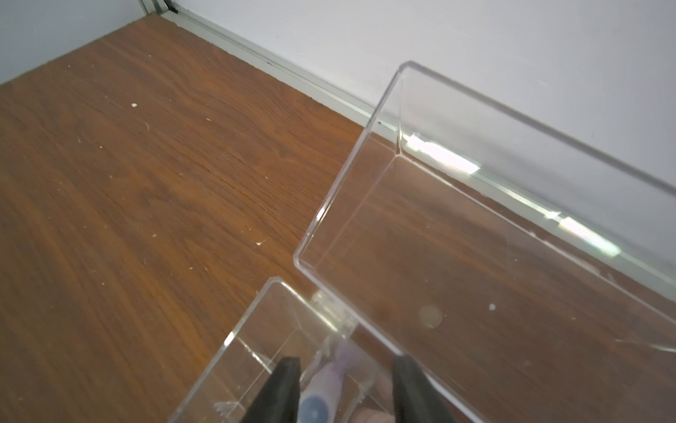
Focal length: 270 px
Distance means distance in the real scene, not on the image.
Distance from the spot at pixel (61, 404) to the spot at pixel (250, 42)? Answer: They're about 40.8cm apart.
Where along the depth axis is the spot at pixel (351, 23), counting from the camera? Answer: Close to 27.6cm.
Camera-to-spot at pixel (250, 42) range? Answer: It's roughly 38.3cm from the lens.
